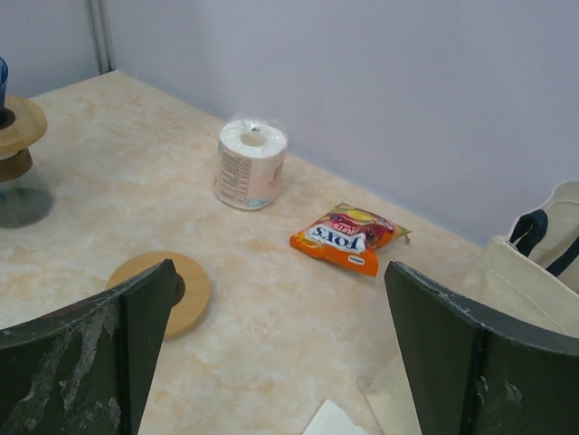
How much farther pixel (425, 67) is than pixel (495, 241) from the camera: 29 cm.
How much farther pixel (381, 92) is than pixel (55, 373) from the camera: 52 cm.
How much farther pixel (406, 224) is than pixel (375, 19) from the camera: 11 cm.
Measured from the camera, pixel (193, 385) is 38 cm away.
